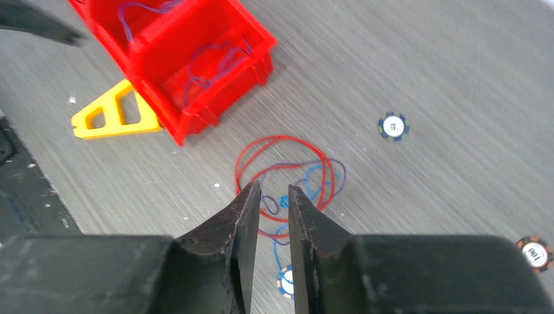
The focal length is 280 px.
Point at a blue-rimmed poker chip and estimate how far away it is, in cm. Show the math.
Position in the image: (393, 127)
Endpoints: (383, 137), (404, 116)
Apparent span = √((404 - 383)² + (137 - 116)²) = 30 px
Actual span ≈ 4.0 cm
Distance from the camera = focal length × actual span / apparent span = 280 × 4.0 / 30 = 37.3 cm
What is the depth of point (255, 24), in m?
0.34
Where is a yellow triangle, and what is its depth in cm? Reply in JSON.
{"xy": [106, 104], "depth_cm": 41.6}
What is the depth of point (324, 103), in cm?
39.6
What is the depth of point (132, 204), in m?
0.40
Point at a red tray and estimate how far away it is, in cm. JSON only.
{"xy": [195, 53], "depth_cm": 42.1}
